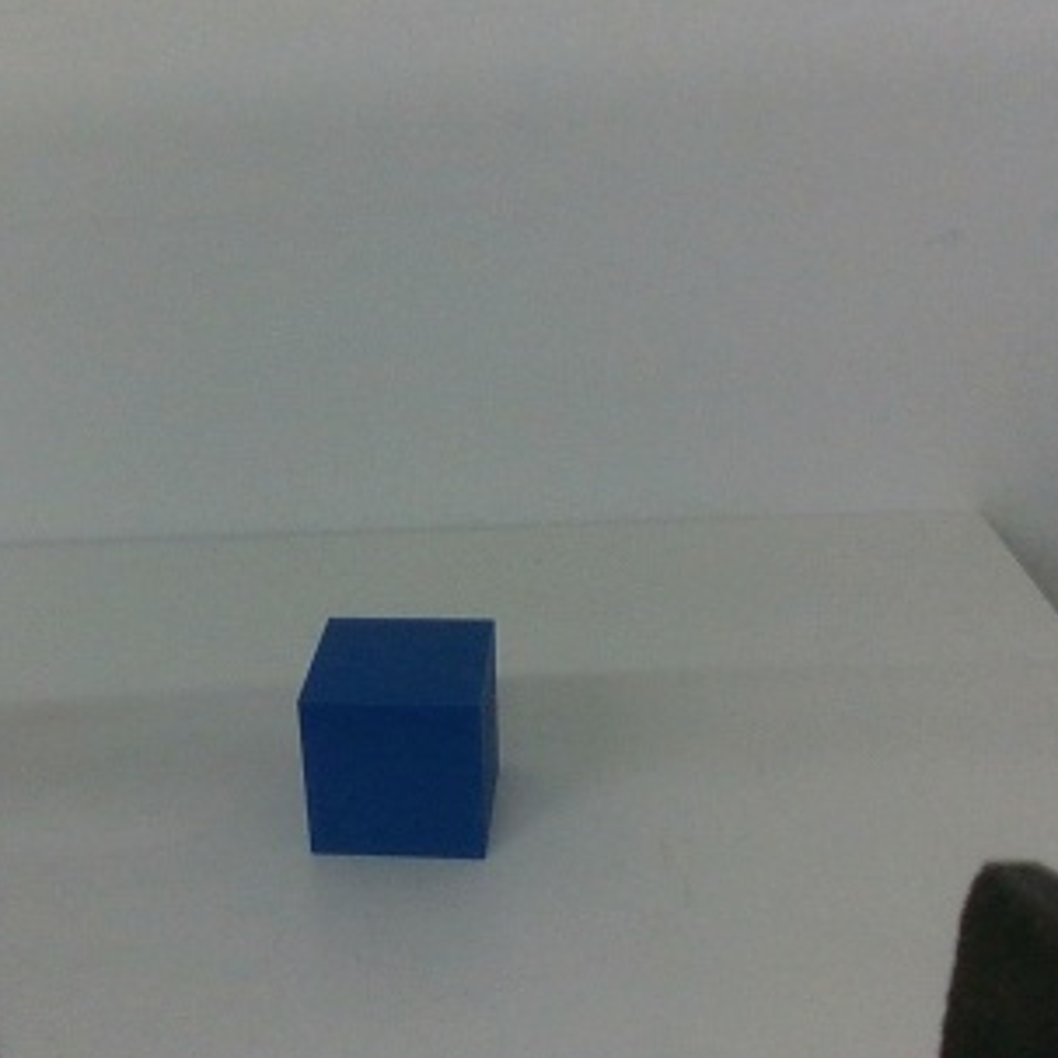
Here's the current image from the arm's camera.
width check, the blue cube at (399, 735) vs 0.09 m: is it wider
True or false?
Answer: false
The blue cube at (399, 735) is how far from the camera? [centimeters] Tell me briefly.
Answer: The distance from the camera to the blue cube at (399, 735) is 42.6 cm.
